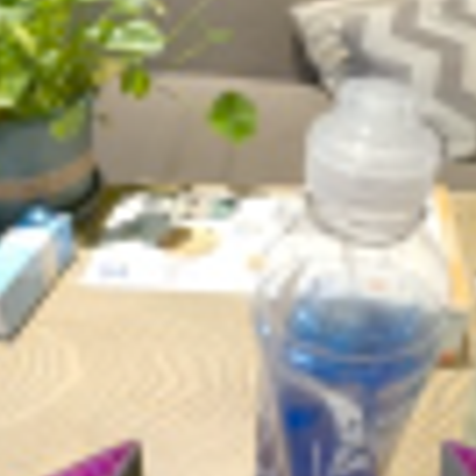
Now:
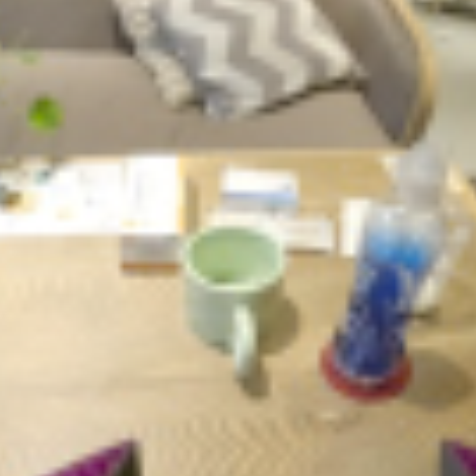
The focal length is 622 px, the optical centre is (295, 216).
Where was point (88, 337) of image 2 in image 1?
hidden
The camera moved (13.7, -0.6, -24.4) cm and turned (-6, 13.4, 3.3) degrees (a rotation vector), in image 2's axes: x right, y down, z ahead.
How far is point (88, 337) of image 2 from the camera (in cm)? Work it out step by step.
Same point in image 1: hidden, so can't triangulate
Estimated depth ≈ 58.8 cm
